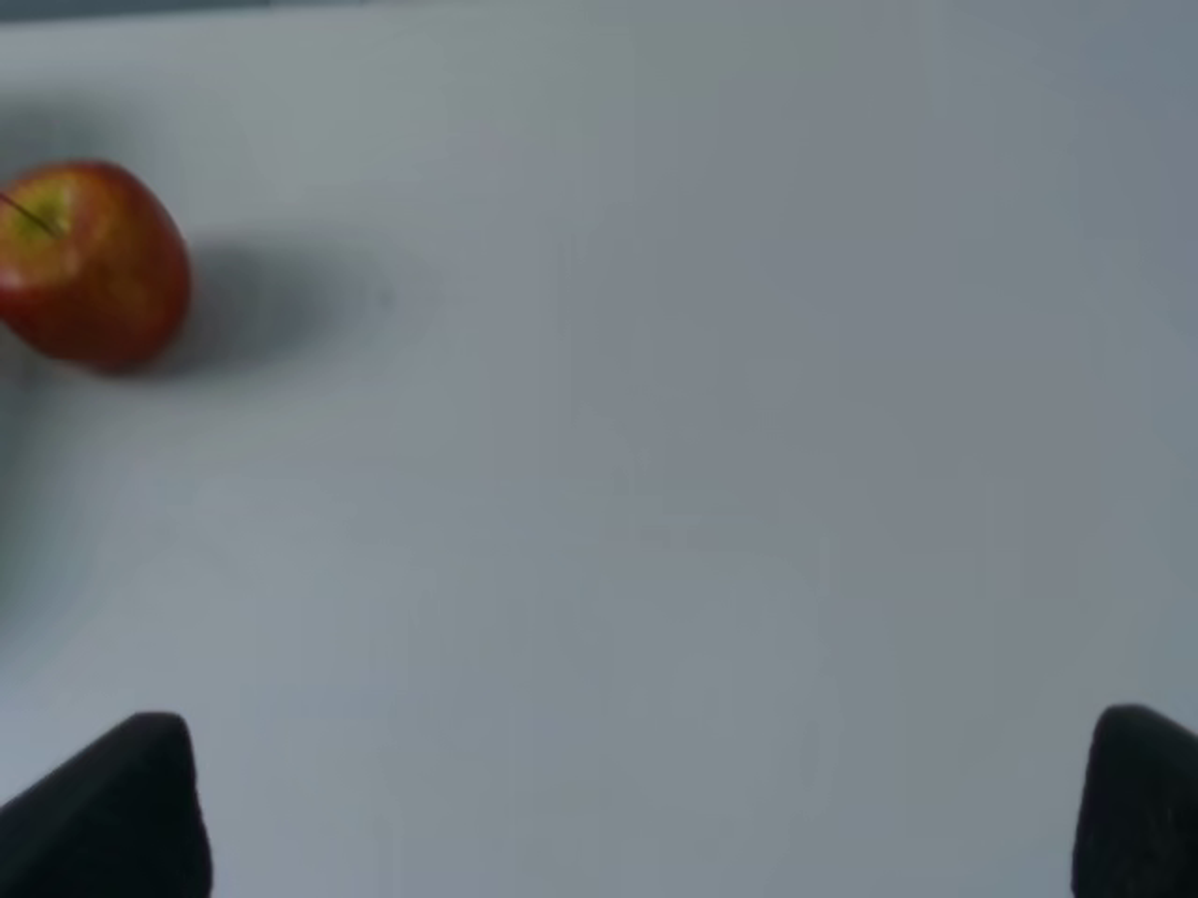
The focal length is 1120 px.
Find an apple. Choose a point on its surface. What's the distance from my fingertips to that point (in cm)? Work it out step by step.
Where the fingertips would meet: pixel (638, 746), depth ≈ 12.0 cm
Apple: pixel (92, 262), depth ≈ 44.9 cm
Ahead = object depth - fingertip depth = 44.9 - 12.0 = 32.9 cm
Right of the fingertips ≈ -20.2 cm
Down from the fingertips ≈ -10.7 cm
Total distance = √(ahead² + right² + down²) = √(32.9² + (-20.2)² + (-10.7)²) = 40.1 cm
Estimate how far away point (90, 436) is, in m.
0.490
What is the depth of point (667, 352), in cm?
48.5
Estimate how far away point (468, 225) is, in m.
0.529
